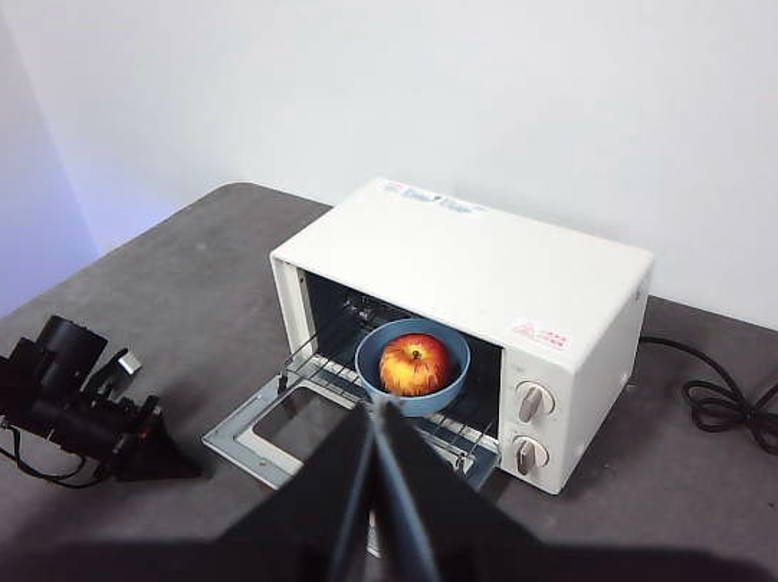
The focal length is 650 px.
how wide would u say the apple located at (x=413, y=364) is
Around 7.1 cm
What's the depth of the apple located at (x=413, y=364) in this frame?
Around 64.6 cm
